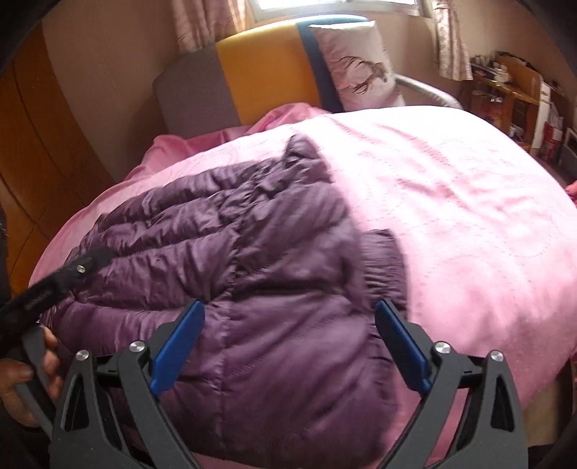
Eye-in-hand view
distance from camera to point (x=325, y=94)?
It's 829 mm away.

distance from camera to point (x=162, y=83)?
It's 729 mm away.

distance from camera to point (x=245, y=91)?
It's 806 mm away.

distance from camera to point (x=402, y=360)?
It's 74 mm away.

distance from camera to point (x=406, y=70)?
It's 928 mm away.

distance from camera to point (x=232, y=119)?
It's 875 mm away.

